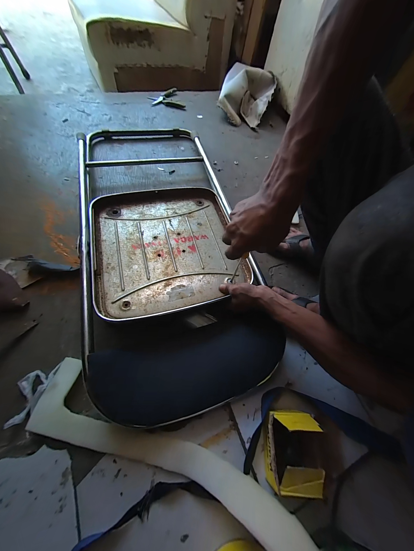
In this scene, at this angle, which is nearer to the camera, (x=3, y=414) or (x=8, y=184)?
(x=3, y=414)

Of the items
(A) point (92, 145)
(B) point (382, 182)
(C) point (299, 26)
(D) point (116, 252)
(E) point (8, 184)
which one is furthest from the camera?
(C) point (299, 26)

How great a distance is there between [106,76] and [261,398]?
1.452 m

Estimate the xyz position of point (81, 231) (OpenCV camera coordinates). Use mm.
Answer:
(-315, -110, 479)

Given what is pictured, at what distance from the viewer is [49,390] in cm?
38.0

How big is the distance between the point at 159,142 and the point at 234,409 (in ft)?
3.055

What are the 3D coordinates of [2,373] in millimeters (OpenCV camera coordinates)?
(-428, 206, 400)

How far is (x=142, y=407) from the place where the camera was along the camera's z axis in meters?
0.358

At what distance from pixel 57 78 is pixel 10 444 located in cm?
165.8

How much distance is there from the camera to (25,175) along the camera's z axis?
0.611m

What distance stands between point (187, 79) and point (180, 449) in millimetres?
1563

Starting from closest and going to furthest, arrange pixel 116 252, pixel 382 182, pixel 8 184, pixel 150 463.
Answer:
pixel 382 182 < pixel 150 463 < pixel 116 252 < pixel 8 184

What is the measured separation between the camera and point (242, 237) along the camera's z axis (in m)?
0.281

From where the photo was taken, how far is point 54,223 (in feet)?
1.800

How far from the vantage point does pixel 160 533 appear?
1.047ft

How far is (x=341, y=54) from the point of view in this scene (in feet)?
0.534

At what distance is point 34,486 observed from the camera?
0.329 m

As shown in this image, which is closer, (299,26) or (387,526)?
(387,526)

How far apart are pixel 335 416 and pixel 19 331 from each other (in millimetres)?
737

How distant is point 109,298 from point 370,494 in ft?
2.116

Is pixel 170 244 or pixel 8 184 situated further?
pixel 8 184

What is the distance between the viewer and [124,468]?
0.350 metres

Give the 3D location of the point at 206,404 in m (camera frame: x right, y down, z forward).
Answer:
(-0.001, 0.259, 0.381)
